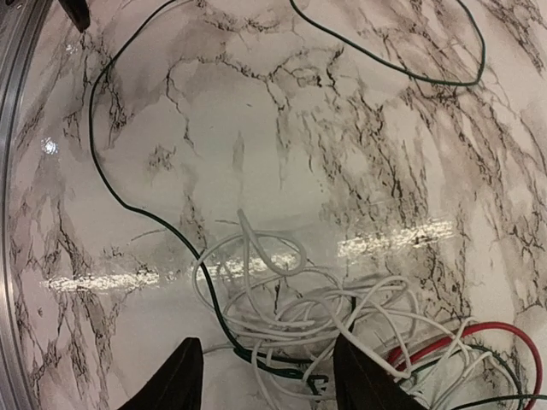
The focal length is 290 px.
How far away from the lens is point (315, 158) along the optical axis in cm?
13.2

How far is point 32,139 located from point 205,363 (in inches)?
7.80

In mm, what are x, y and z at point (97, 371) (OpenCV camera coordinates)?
(-98, 97, 132)

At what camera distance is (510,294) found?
10.4 centimetres

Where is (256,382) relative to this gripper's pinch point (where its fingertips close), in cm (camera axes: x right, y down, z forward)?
(-0.6, 3.1, 2.5)

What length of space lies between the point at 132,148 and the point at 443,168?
0.160 m

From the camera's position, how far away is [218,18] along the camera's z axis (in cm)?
15.6

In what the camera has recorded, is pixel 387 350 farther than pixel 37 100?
No

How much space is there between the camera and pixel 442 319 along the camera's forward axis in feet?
0.359

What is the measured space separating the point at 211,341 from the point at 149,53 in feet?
0.557

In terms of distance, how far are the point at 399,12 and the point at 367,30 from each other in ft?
0.092

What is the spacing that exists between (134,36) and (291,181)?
0.495 ft

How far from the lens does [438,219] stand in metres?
0.117

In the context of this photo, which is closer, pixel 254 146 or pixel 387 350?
pixel 387 350

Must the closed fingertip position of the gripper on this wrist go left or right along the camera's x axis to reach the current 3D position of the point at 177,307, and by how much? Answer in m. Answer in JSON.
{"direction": "left", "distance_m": 0.044}

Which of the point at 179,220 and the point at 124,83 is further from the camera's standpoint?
the point at 124,83

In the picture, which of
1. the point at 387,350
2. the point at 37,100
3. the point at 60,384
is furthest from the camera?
the point at 37,100

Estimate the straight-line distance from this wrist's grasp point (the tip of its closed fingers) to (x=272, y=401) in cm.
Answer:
4.6

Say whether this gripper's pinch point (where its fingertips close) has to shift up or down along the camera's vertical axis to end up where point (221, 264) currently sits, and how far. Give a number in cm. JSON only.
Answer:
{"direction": "up", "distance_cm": 2.4}

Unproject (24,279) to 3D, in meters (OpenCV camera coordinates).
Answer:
(-0.168, 0.053, 0.152)

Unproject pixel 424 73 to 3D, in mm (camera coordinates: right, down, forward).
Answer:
(83, -68, 129)

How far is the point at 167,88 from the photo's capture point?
15.3 centimetres

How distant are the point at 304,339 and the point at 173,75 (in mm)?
154

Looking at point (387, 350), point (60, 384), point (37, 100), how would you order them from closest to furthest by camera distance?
1. point (387, 350)
2. point (60, 384)
3. point (37, 100)

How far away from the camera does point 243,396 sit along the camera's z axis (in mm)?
118

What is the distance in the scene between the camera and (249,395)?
118 mm

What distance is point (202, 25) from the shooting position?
157mm
